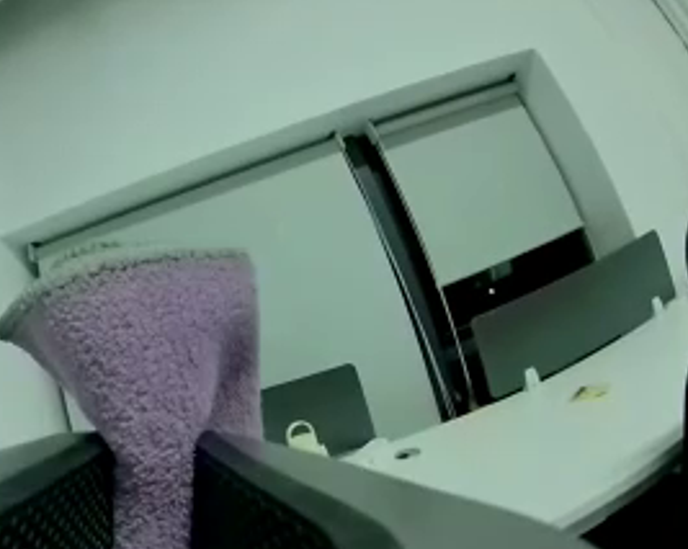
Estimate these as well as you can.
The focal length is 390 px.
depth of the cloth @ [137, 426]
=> 9 cm
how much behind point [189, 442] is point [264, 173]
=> 137 cm
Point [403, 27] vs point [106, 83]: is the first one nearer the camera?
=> no
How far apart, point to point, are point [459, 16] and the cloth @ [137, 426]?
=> 190 cm
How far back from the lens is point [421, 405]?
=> 141 cm
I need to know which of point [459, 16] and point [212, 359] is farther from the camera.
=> point [459, 16]
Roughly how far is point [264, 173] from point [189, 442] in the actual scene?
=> 146 cm
